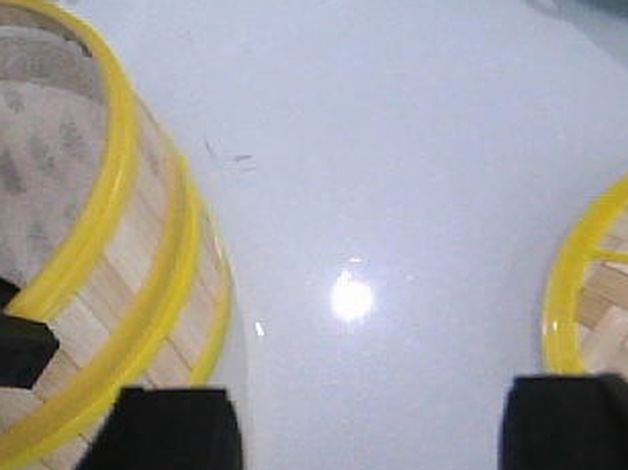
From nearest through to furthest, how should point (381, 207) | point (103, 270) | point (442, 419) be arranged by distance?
1. point (103, 270)
2. point (442, 419)
3. point (381, 207)

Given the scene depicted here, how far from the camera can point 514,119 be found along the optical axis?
1.774ft

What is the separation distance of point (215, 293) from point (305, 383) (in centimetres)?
6.0

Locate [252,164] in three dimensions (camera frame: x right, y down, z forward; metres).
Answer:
(-0.034, -0.039, 0.558)

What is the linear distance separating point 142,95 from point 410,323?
9.02 inches

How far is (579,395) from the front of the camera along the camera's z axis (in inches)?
4.05

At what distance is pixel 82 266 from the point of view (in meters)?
0.374

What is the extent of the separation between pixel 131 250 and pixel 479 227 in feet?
0.621

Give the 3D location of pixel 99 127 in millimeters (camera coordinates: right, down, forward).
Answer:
(-97, -48, 455)

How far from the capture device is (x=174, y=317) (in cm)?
44.5

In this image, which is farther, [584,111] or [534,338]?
[584,111]

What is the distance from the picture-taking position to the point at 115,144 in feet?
1.283

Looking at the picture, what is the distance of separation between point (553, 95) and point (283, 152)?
0.152 metres

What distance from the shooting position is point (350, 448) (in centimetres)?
45.5

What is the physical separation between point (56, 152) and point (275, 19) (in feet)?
0.683

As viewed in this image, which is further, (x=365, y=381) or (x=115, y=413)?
(x=365, y=381)

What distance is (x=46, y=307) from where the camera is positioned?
36.8 cm

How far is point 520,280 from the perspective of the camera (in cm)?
48.6

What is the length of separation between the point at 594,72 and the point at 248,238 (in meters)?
0.211

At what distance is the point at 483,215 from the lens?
0.511 m

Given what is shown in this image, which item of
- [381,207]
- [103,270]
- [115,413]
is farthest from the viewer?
[381,207]

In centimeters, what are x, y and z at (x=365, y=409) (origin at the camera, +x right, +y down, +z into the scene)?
(2.3, 8.0, 46.5)
